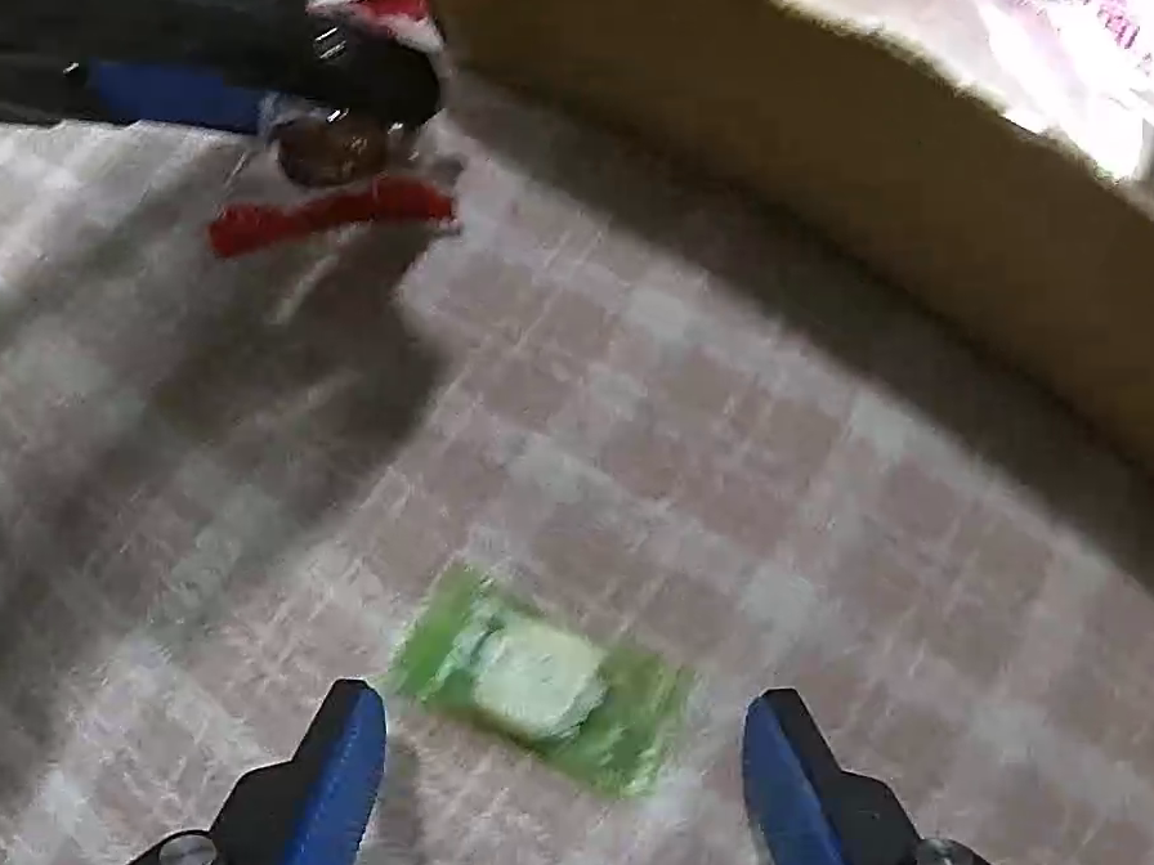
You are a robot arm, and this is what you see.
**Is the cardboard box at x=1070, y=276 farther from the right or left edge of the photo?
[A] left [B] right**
[A] left

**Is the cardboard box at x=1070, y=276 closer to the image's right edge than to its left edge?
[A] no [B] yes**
[B] yes

